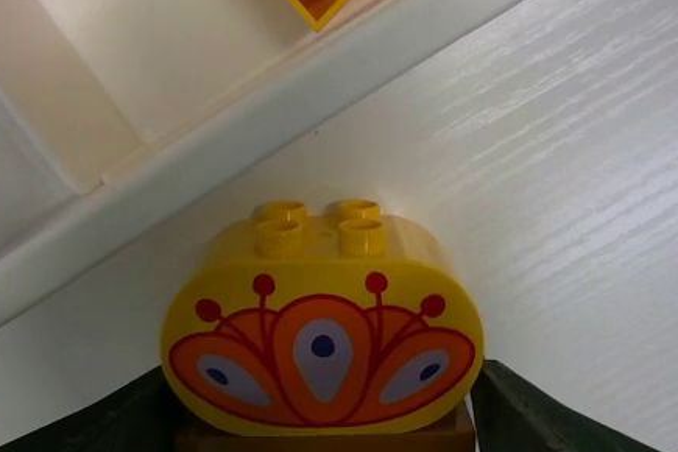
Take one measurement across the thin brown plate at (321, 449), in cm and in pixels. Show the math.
Real size ≈ 6.2 cm
Opposite edges: (175, 446), (475, 435)
Size in pixels = √((475 − 175)² + (446 − 435)²) = 300 px
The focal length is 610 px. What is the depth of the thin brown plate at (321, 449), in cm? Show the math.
Distance = focal length × real size / size in pixels = 610 × 6.2 / 300 = 12.6 cm
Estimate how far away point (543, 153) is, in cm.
13.7
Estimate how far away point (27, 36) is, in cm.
10.4
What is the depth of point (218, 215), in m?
0.140
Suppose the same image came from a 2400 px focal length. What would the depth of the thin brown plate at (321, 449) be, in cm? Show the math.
Distance = focal length × real size / size in pixels = 2400 × 6.2 / 300 = 49.6 cm
